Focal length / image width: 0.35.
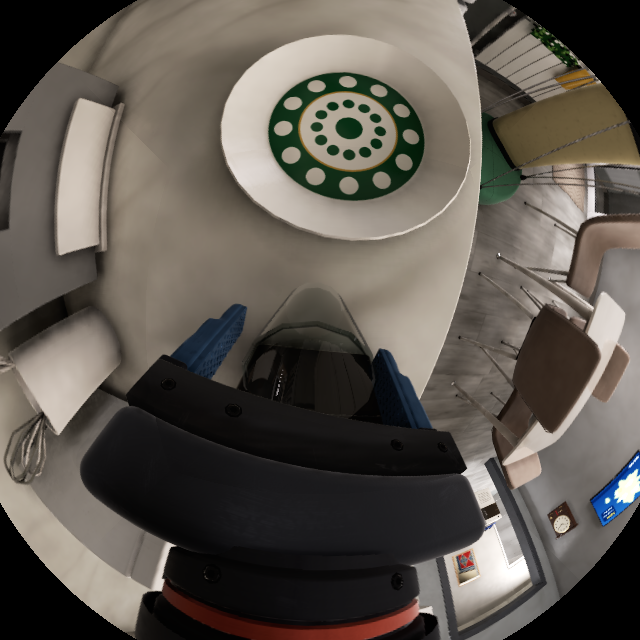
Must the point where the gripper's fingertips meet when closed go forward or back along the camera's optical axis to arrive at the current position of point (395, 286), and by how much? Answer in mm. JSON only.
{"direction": "forward", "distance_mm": 46}

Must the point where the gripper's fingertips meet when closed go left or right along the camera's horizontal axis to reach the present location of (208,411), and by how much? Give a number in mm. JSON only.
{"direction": "left", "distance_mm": 23}

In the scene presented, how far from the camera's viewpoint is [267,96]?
11.5 cm

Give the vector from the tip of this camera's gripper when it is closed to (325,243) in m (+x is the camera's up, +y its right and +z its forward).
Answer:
(0.080, 0.011, 0.031)

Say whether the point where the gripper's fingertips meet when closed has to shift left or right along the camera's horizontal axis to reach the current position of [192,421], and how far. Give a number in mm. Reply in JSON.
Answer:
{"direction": "left", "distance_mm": 26}

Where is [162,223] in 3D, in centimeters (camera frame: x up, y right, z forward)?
(9.8, -16.0, 17.1)

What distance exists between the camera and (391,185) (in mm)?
155

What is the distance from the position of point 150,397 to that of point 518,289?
5.819 feet

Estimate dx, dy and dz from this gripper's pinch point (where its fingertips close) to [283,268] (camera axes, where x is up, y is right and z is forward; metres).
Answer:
(0.060, -0.026, 0.041)

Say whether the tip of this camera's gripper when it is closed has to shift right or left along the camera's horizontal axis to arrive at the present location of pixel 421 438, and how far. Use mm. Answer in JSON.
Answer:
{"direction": "right", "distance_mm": 42}

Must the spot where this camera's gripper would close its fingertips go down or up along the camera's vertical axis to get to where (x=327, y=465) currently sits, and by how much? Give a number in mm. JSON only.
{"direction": "down", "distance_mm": 23}

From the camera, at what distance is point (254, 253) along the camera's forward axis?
18.7 cm

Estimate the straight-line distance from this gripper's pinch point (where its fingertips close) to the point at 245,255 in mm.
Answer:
101

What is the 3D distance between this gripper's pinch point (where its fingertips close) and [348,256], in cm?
8.4

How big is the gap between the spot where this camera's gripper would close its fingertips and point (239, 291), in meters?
0.095

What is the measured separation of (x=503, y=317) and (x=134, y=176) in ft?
5.930

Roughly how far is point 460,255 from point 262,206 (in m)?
0.186

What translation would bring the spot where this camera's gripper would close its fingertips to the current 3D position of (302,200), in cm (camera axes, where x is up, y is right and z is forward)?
(10.6, -0.7, 0.2)

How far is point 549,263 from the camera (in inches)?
39.03

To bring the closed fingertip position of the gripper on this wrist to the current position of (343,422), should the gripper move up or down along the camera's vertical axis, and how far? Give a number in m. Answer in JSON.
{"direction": "down", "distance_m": 0.018}
